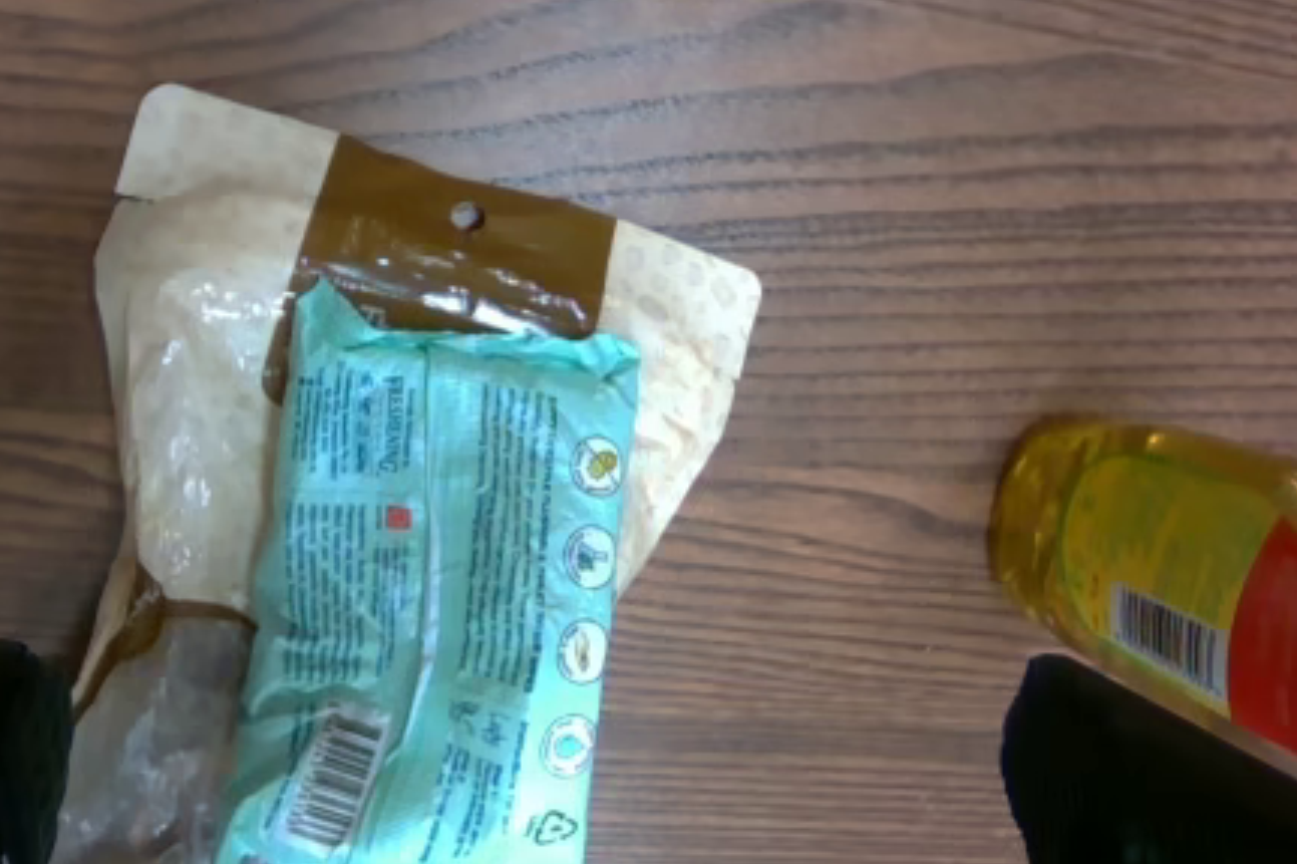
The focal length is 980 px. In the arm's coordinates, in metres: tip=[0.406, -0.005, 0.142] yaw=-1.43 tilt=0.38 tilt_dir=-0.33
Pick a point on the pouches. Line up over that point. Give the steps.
Pouches: pixel (431, 561)
Where the gripper would land: (426, 456)
Error right in the image ~ 0.000 m
Error up in the image ~ -0.021 m
Image right, in the arm's axes = (cos(yaw), sin(yaw)) = (cos(-1.43), sin(-1.43)) = (0.140, -0.990)
Image up, in the arm's axes = (-sin(yaw), cos(yaw)) = (0.990, 0.140)
Move = error right * image right + error up * image up = 0.000 * (0.140, -0.990) + (-0.021) * (0.990, 0.140) = (-0.021, -0.003) m
Goal = tip + move = (0.406, -0.005) + (-0.021, -0.003) = (0.385, -0.008) m
Length of the move = sqrt((-0.021)**2 + (-0.003)**2) = 0.021 m
Already lined up (within 0.02 m)? 0.021 >= 0.02, so no
